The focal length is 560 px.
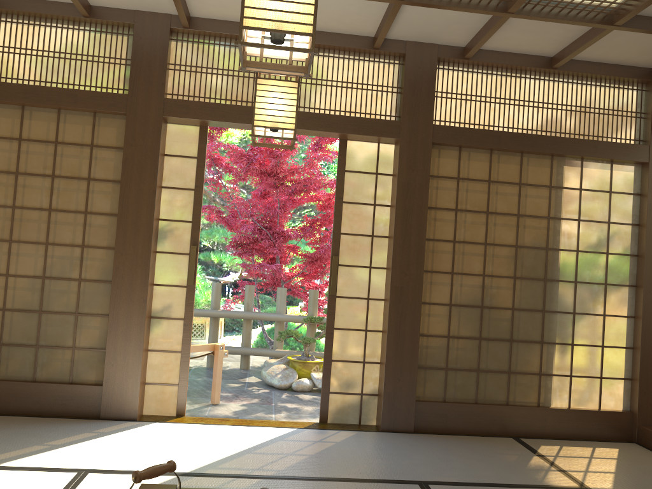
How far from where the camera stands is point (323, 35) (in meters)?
4.31

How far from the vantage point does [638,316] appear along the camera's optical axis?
4.53 metres

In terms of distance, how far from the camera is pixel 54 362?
4116 mm

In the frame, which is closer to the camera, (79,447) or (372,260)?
(79,447)

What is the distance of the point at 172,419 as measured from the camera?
417 cm

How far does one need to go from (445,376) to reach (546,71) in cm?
257

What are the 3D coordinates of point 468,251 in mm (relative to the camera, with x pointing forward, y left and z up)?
(4457, -1128, -53)

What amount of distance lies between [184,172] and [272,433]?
6.76 feet

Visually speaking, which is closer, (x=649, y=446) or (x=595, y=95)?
(x=649, y=446)

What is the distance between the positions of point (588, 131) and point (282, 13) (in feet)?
12.2

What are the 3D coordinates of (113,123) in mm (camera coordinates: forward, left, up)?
(4216, 1586, 901)

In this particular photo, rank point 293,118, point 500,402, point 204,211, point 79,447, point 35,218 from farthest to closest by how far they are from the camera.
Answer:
point 204,211 > point 500,402 > point 35,218 > point 79,447 > point 293,118

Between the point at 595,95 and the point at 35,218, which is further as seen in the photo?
the point at 595,95

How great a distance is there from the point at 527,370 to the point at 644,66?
2.62 meters

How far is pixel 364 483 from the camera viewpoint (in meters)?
3.17

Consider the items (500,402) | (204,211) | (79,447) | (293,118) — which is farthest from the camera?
(204,211)

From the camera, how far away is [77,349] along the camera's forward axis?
4.13m

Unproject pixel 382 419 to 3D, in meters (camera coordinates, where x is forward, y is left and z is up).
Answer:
(4.25, -0.43, -1.32)

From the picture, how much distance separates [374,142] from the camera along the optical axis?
4524 mm

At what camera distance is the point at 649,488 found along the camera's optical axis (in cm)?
341

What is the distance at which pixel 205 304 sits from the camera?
10.3 m

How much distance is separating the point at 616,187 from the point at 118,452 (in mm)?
4170

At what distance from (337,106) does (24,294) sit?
8.90 feet
